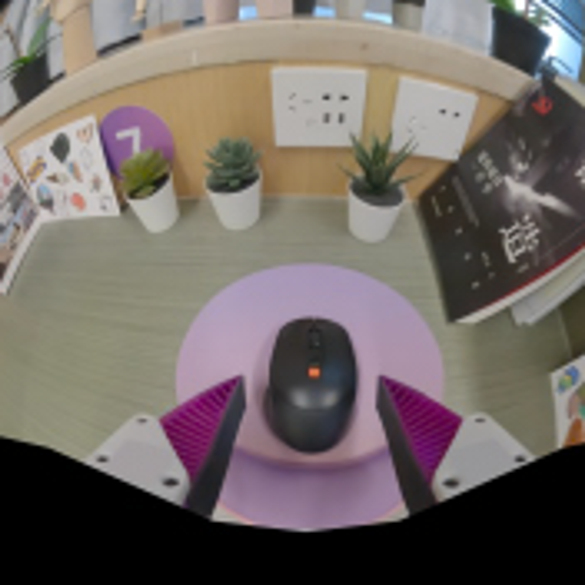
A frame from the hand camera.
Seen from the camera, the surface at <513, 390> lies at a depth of 8.2 in.
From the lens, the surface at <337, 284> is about 10.9 in away.
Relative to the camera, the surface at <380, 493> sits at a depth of 6.6 in.
